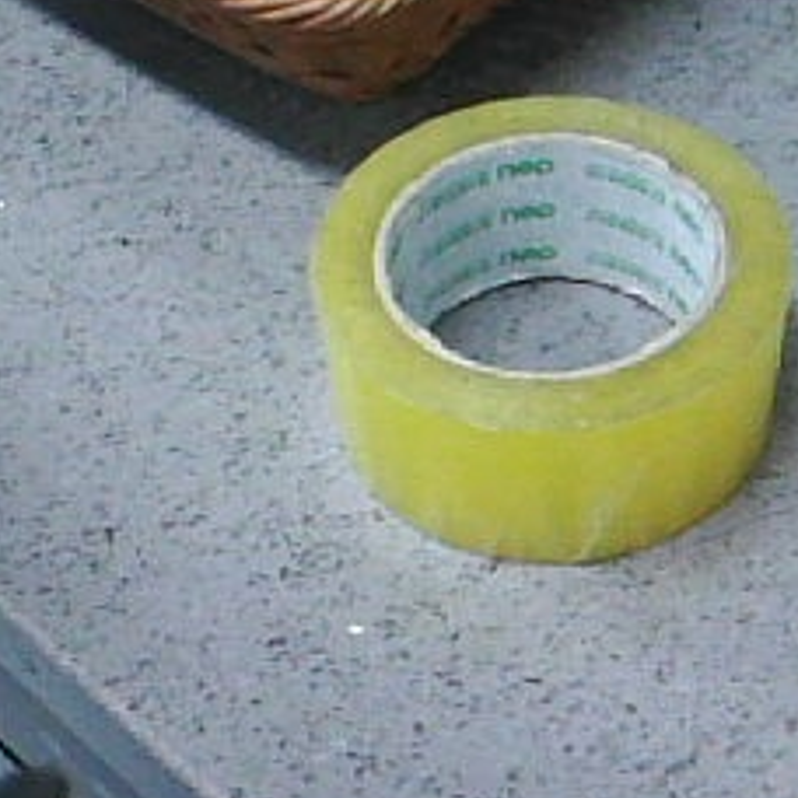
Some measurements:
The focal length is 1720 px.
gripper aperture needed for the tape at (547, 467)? 10.0 centimetres.
